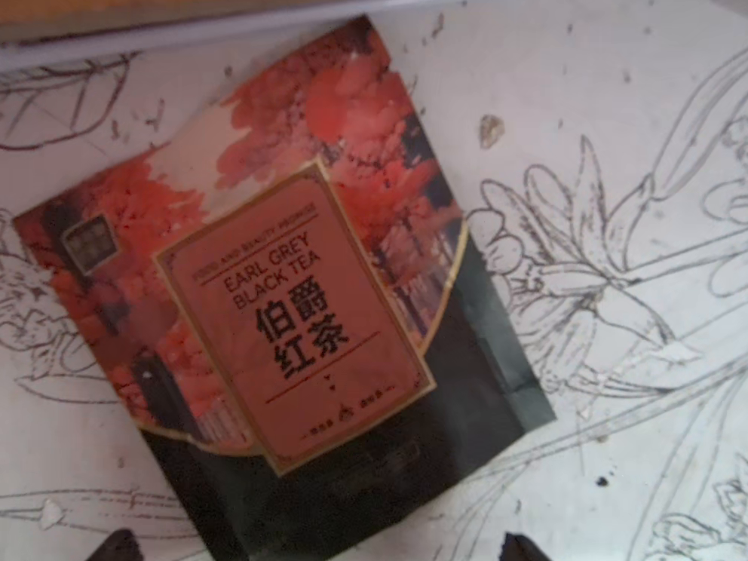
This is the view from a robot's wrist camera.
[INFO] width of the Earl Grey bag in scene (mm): 77
